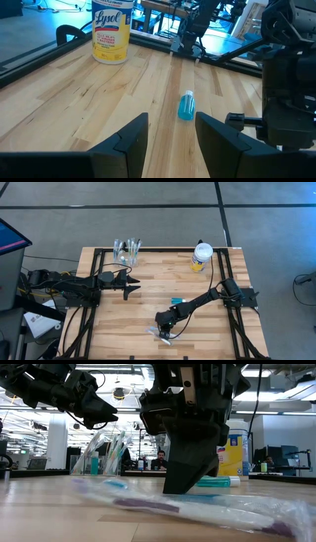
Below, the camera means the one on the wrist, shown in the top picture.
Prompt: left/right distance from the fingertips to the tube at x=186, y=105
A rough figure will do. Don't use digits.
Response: Two inches to the right.

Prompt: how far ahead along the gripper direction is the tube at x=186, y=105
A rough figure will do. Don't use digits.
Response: Nine inches.

